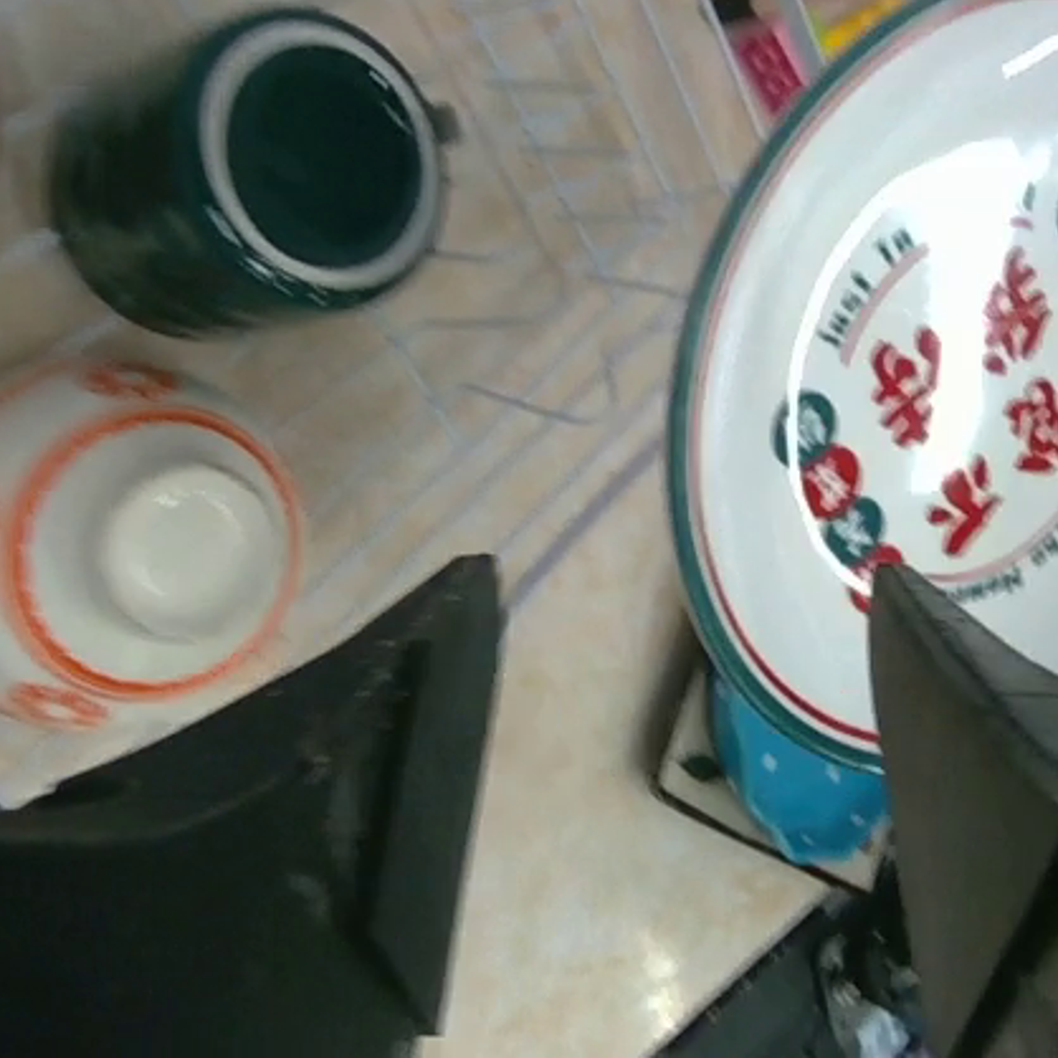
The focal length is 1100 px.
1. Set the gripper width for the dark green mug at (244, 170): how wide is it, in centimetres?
I'd estimate 7.2 centimetres.
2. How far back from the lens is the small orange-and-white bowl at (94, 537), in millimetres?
Somewhere near 278 millimetres.
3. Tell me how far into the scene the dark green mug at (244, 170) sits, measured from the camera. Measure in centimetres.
Roughly 27.6 centimetres.
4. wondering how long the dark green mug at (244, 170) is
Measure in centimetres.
My estimate is 11.6 centimetres.
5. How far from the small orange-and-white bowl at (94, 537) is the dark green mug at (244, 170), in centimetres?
My estimate is 10.1 centimetres.
